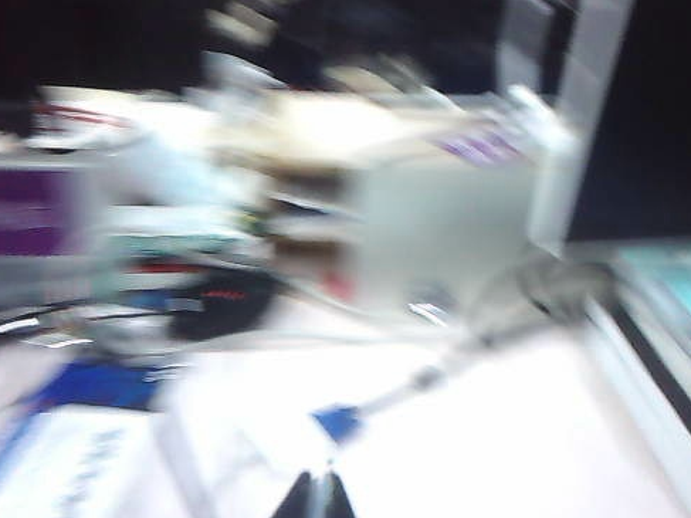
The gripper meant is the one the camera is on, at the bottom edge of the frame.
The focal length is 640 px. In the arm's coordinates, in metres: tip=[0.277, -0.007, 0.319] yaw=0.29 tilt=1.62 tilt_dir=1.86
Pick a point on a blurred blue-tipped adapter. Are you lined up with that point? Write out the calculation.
Blurred blue-tipped adapter: at (336, 420)
Going straight down, the gripper lands: below the picture
Gap right in the picture ~ -0.019 m
Gap up in the picture ~ 0.307 m
Picture right, in the arm's axes = (cos(yaw), sin(yaw)) = (cos(0.29), sin(0.29)) = (0.958, 0.286)
Picture up, in the arm's axes = (-sin(yaw), cos(yaw)) = (-0.286, 0.958)
Move = gap right * picture right + gap up * picture up = -0.019 * (0.958, 0.286) + 0.307 * (-0.286, 0.958) = (-0.106, 0.289) m
Goal = tip + move = (0.277, -0.007) + (-0.106, 0.289) = (0.171, 0.282) m
Distance to move = sqrt((-0.106)**2 + 0.289**2) = 0.308 m
Lined up (within 0.02 m)? 0.308 >= 0.02, so no
